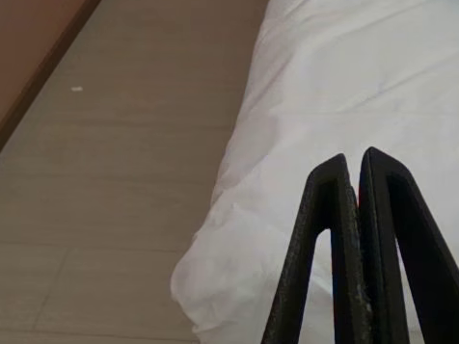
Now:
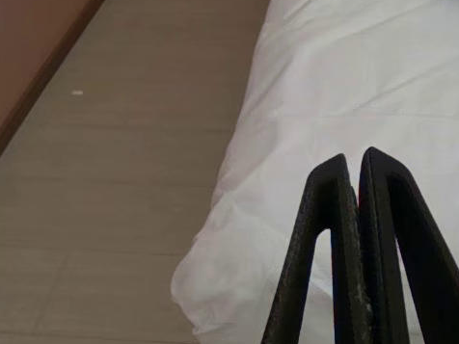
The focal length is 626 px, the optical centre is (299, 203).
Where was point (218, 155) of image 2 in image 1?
[218, 152]
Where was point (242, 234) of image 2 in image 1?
[242, 232]
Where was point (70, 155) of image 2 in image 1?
[70, 152]
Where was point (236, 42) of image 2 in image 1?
[236, 39]
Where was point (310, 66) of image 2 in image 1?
[310, 62]
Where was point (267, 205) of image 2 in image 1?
[267, 203]
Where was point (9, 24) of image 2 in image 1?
[8, 20]
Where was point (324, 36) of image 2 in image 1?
[324, 32]
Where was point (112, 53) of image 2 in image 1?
[112, 49]
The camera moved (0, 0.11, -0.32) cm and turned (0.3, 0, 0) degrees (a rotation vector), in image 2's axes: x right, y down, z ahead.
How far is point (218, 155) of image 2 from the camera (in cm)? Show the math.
Same point in image 1: (218, 152)
Lens distortion: small
Without the rotation = (218, 152) rotated by (-0.3, 0, 0) degrees = (218, 155)
Parallax in x = 218 - 218 = 0 px, too small to triangulate
Depth by eye ≈ 143.7 cm
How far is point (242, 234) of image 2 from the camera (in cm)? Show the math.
Same point in image 1: (242, 232)
Lens distortion: small
Without the rotation = (242, 232) rotated by (-0.3, 0, 0) degrees = (242, 235)
Parallax in y = 235 - 234 = 1 px, too small to triangulate
Depth by eye ≈ 48.6 cm
